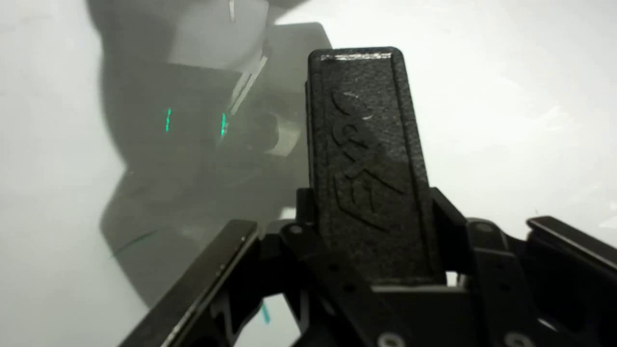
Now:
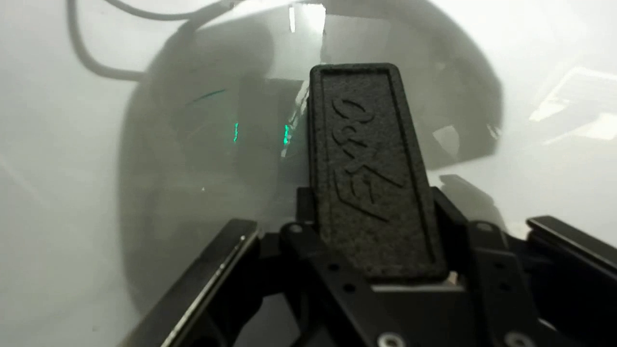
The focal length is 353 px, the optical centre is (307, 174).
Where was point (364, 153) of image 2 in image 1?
moved
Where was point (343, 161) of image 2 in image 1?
moved
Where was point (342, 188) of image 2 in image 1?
moved
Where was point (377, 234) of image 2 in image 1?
moved
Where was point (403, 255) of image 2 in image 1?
moved
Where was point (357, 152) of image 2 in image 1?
moved
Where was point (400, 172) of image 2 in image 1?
moved
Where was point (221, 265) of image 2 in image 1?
on the gripper
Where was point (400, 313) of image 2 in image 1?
on the gripper
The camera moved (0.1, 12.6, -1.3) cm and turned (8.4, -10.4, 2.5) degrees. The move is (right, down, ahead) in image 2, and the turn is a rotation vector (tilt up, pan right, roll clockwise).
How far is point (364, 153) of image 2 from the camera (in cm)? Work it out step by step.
Same point in image 1: it moved, so can't triangulate
Estimated depth ~ 15.5 cm
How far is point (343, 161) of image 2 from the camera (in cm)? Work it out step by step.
Same point in image 1: it moved, so can't triangulate
Estimated depth ~ 15.3 cm
